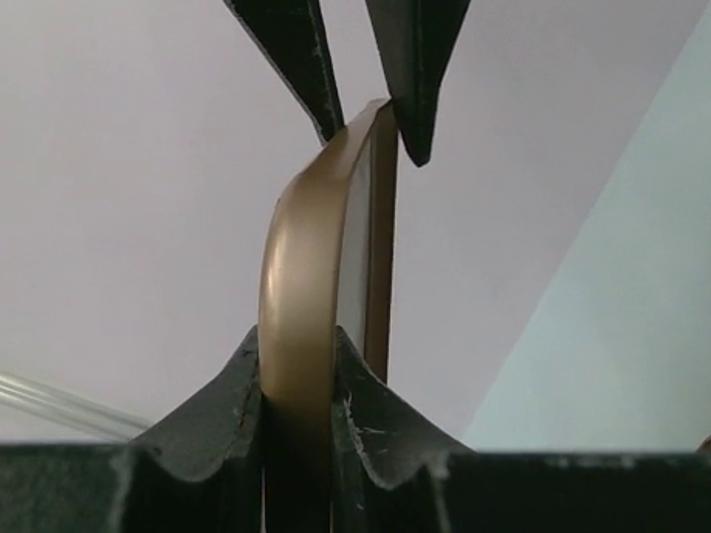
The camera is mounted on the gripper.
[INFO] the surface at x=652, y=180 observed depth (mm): 581
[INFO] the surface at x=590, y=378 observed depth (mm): 569
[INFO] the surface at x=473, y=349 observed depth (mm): 754
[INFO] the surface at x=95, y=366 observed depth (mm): 791
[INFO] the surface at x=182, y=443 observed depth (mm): 76
